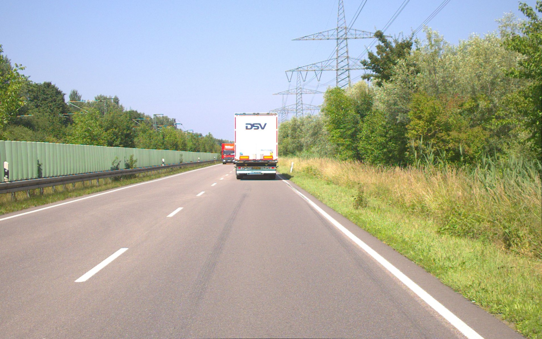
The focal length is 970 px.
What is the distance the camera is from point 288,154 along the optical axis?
55.9m

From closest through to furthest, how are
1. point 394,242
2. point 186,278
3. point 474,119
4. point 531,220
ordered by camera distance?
point 186,278
point 531,220
point 394,242
point 474,119

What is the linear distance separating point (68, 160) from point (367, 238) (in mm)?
21394

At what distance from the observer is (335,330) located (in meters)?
8.41

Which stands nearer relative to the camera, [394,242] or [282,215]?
[394,242]

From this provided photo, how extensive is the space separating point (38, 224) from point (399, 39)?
30.6 metres

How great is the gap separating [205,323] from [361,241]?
829 cm

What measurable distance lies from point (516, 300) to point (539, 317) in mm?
1080

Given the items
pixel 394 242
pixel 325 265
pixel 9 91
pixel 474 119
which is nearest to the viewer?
pixel 325 265

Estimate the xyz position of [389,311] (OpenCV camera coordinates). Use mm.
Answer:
(1158, 1386, 9303)

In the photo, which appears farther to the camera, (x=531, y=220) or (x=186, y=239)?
(x=186, y=239)

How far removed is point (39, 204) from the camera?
28.4 metres

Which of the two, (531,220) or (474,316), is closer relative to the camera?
(474,316)

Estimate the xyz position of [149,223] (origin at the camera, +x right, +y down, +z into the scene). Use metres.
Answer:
(-2.60, 1.24, 21.00)

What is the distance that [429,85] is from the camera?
43.0m

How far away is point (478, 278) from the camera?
10.8m

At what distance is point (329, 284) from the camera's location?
11247mm

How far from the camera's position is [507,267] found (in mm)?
12274

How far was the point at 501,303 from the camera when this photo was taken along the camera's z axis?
949cm

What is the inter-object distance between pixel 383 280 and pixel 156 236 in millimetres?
7089

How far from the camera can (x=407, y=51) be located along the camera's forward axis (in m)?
45.8

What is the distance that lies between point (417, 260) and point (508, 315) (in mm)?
4557

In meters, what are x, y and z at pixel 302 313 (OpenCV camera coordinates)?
(0.32, 1.39, 9.18)
